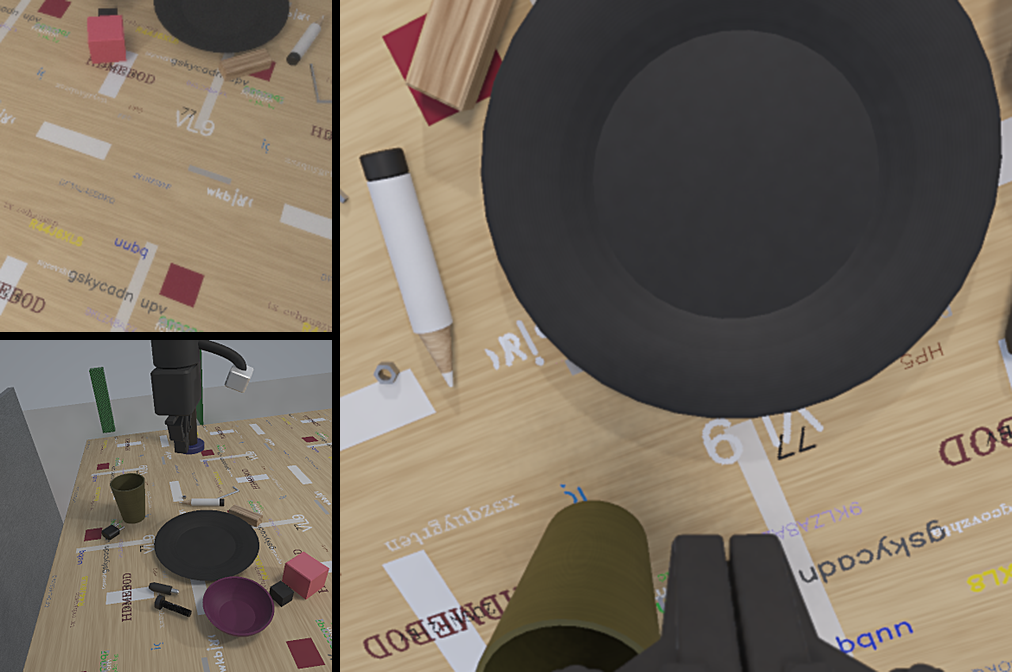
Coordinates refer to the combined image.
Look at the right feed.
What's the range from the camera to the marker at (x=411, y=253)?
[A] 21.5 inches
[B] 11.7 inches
B
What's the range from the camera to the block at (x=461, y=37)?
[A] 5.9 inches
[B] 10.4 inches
B
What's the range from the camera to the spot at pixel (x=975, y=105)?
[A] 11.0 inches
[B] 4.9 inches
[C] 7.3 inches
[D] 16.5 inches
A
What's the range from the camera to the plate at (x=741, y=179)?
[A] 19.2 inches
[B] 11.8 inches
B
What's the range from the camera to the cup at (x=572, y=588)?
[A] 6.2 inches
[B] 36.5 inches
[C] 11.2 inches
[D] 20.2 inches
C
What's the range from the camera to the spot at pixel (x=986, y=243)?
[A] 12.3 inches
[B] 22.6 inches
A
